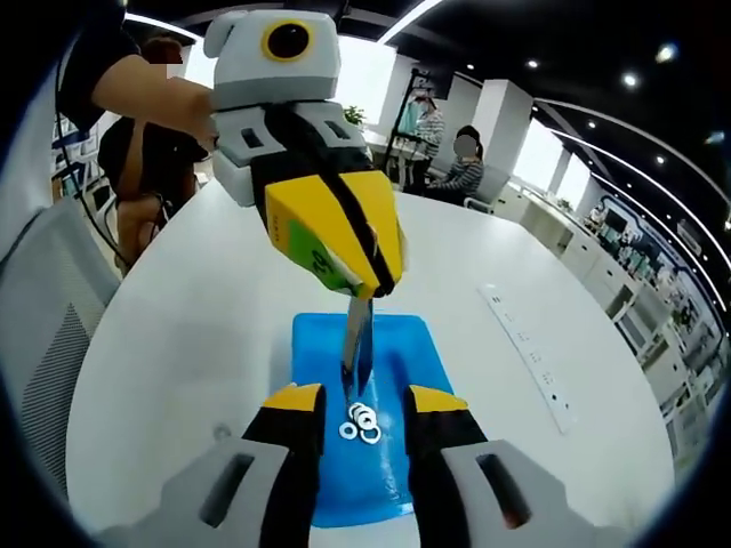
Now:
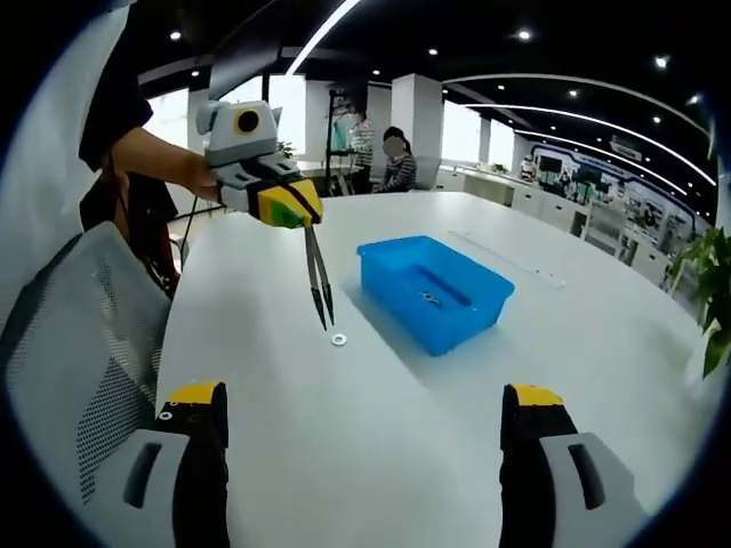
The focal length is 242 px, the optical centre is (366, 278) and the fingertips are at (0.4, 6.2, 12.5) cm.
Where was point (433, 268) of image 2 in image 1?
[411, 368]
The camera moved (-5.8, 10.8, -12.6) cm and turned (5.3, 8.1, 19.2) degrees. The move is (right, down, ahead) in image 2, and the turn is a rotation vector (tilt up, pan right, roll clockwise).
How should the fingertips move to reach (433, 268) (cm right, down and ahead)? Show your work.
Same point in image 1: (411, 368)
Lens distortion: small
Corrected for the turn = (411, 368) rotated by (-5.3, -8.1, -19.2) degrees = (409, 377)
Parallax in y = 377 - 268 = 109 px
Pixels from centre = 377 - 278 = 99 px
Depth = (focal length · move down - pixels from centre · move ahead) / parallax = (242 · 10.8 - 99 · (-12.6)) / 109 = (2613.6 - (-1247.4)) / 109 = 3861 / 109 = 35.4 cm
Right of the camera ≈ 10.0 cm
Down from the camera ≈ -1.5 cm
Offset = (right, down, depth) - fingertips = (10.0, -1.5, 35.4) - (0.4, 6.2, 12.5) = (9.6, -7.7, 22.9) cm
Is that point where the fingertips would close? no
